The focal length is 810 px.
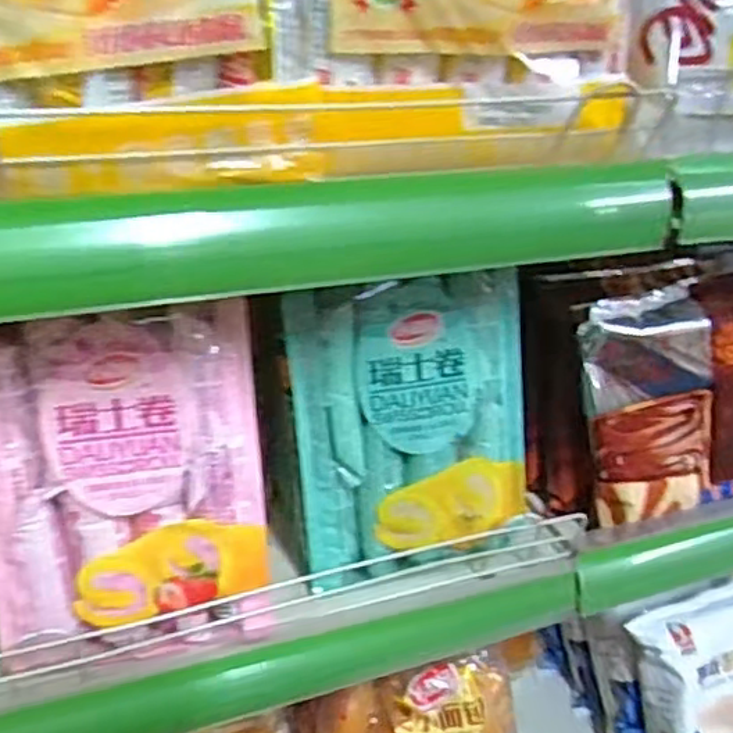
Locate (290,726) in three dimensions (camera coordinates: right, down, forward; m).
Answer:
(-0.059, 0.282, 0.623)

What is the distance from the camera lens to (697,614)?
655 millimetres

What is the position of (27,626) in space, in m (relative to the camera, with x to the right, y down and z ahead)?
(-0.167, 0.128, 0.400)

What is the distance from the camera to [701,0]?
415 mm

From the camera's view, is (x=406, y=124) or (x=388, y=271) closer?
(x=406, y=124)

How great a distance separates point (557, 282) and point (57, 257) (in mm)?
326

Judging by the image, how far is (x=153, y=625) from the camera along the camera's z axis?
0.42m

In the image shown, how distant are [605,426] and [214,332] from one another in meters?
0.25

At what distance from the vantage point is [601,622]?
0.68 m

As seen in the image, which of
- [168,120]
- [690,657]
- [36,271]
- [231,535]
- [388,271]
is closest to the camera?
[168,120]

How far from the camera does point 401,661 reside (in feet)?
2.39

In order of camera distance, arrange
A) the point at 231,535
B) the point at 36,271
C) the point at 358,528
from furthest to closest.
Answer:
the point at 358,528 → the point at 231,535 → the point at 36,271

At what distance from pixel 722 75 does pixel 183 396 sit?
1.007ft

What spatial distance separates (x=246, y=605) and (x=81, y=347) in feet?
0.53

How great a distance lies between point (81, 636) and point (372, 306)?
0.739ft

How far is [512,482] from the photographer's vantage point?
480mm

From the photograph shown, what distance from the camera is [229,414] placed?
0.42 metres

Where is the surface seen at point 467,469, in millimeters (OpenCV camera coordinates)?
(59, 60, 469)

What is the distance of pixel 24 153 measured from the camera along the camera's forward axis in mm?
293

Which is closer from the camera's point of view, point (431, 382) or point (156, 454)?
point (156, 454)

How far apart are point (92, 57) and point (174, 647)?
295mm

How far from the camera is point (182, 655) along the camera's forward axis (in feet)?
1.44

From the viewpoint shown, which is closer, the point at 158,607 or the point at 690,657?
the point at 158,607
